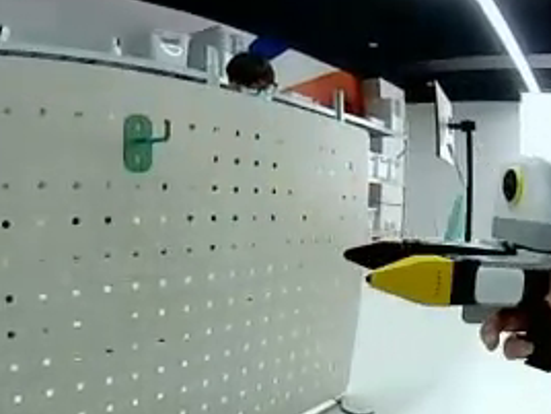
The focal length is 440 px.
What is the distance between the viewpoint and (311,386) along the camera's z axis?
521 mm

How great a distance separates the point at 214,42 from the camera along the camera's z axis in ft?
9.500

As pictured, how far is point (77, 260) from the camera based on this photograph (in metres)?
0.286

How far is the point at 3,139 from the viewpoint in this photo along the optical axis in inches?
9.54

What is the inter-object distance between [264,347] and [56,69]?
0.333 metres

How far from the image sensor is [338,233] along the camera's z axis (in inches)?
20.94

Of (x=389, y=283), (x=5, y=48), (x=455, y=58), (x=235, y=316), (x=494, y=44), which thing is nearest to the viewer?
(x=389, y=283)

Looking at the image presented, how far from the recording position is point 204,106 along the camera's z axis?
0.368 metres

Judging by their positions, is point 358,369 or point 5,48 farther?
point 5,48

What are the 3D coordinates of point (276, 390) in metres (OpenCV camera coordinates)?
(0.008, 0.205, 0.466)

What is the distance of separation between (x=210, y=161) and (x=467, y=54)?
5124 millimetres

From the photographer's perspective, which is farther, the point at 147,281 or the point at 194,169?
the point at 194,169

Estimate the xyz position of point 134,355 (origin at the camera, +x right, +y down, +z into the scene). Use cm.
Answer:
(-11.2, 12.0, 32.4)

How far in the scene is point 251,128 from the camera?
41.2 centimetres

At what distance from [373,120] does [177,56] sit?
2.778m

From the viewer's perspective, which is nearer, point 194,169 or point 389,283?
point 389,283

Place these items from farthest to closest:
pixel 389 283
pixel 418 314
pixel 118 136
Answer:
pixel 418 314, pixel 118 136, pixel 389 283

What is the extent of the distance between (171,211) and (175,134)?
0.206ft

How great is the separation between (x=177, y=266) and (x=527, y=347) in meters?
0.298

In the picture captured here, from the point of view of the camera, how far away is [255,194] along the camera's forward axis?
16.48 inches

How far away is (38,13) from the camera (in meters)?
2.430

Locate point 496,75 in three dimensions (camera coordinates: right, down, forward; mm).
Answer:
(2933, -1735, 4934)

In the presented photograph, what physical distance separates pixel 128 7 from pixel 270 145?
3.088 m
